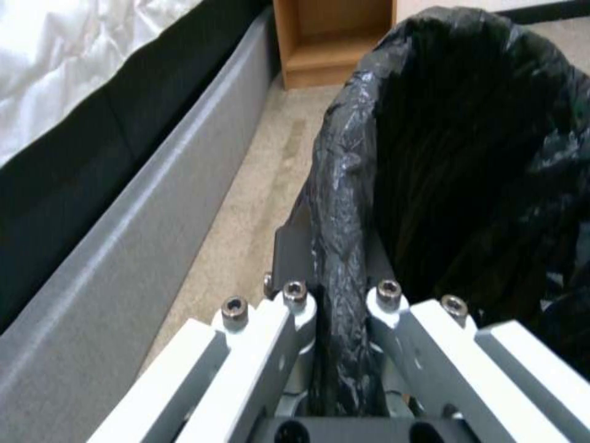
Tell me how much more distant the spot at pixel (71, 128) is than the spot at pixel (423, 195). Use a full sentence.
Answer:
Measured from the camera, the spot at pixel (71, 128) sits behind the spot at pixel (423, 195) by 219 mm.
Tell me how much more distant the spot at pixel (47, 253) is than the spot at pixel (367, 128). Use a full sentence.
Answer:
Measured from the camera, the spot at pixel (47, 253) sits behind the spot at pixel (367, 128) by 274 mm.
Tell me how much more distant the spot at pixel (550, 66) is than the spot at pixel (304, 352). Use a full sentence.
Answer:
Measured from the camera, the spot at pixel (550, 66) sits behind the spot at pixel (304, 352) by 73 mm.
